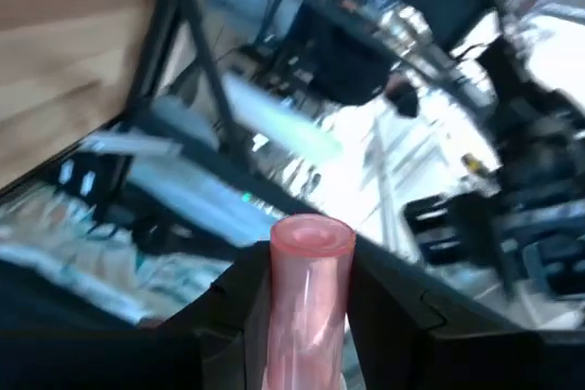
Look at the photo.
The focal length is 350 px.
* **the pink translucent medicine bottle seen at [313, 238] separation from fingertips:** 16 mm.
